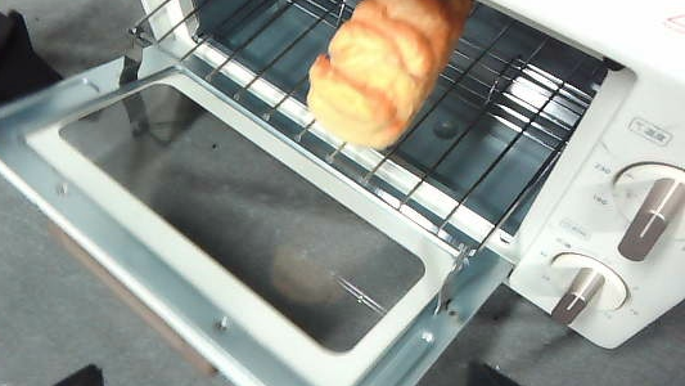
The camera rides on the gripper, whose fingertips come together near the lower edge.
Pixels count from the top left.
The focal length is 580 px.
how should u move the fingers to reach the bread at (390, 52) (side, height, depth)
I need it in cm. Roughly is fine. Leave out the unit. Count right and up and forward as positive.
Answer:
6, 6, 22
If we only count the gripper's forward direction, how far is the oven at (320, 264) from the fingertips, in cm? Roughly is fine. Leave out the unit.
Answer:
25
Is the oven at (320, 264) leftward or rightward of the gripper?
Answer:
right
